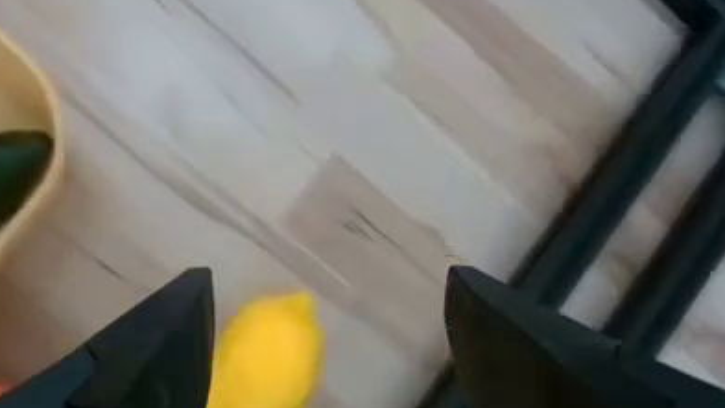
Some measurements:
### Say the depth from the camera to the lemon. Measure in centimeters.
23.4

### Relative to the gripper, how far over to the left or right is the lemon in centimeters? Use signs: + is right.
-1.5

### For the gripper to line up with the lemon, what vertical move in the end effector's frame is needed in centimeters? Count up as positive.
-9.3

